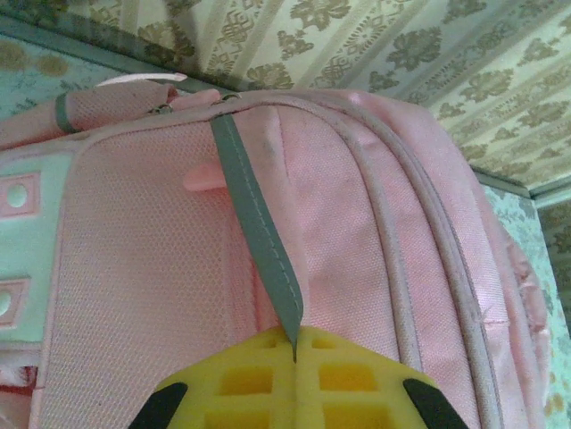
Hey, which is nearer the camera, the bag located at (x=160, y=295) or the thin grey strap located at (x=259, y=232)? the thin grey strap
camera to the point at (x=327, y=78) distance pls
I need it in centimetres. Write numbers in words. forty-nine centimetres
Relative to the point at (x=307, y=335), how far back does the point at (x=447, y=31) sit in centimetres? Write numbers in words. thirty-three centimetres
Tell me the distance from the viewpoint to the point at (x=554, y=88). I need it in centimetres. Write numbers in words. fifty centimetres
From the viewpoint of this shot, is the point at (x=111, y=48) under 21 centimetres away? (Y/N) N
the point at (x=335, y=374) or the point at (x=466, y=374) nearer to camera the point at (x=335, y=374)
